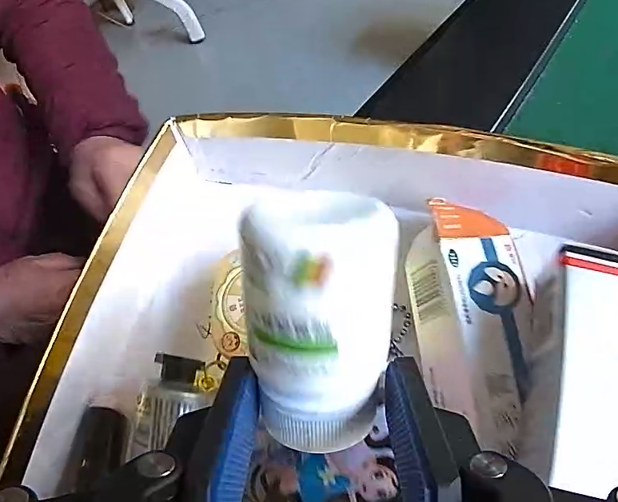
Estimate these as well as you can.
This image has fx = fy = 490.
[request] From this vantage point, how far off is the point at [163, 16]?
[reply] About 180.8 cm.
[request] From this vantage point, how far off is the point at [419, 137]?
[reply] About 17.7 cm.
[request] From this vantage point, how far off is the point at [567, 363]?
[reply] About 12.4 cm.
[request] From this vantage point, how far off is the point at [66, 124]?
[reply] About 38.1 cm.
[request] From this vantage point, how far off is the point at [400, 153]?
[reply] About 18.3 cm.
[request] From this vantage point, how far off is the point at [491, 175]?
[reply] About 17.3 cm.
